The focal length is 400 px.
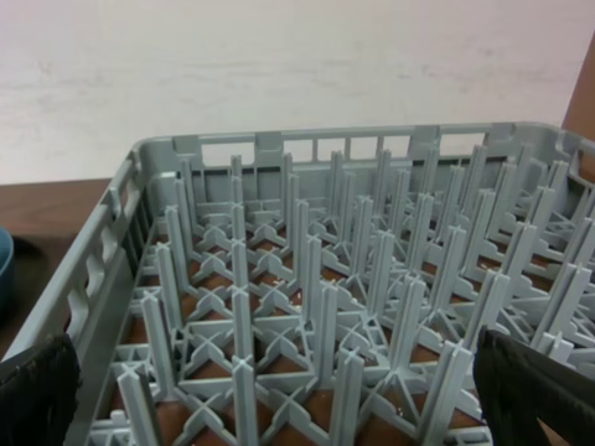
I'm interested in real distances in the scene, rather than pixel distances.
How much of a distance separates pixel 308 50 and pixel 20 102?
0.397 metres

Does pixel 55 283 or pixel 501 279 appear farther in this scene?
pixel 501 279

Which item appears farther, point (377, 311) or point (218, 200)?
point (218, 200)

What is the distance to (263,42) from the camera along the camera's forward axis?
53.5cm

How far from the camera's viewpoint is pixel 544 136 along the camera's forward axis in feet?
1.597

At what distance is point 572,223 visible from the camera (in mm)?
444

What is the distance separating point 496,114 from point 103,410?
65.7 centimetres

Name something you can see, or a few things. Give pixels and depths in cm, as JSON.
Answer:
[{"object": "rack", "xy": [284, 248], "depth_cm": 40.5}]

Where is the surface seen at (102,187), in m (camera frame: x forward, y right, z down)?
(0.557, -0.281, -0.051)

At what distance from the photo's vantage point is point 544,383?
72 millimetres

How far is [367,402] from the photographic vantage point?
0.254 metres

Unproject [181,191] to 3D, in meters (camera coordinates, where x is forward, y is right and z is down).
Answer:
(0.412, -0.121, -0.033)

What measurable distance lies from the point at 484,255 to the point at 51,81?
56.5 centimetres

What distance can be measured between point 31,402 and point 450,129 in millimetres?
490

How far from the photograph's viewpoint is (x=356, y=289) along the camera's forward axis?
1.183 feet

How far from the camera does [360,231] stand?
0.359m

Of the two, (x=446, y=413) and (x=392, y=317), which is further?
(x=392, y=317)

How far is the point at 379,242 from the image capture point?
312 mm
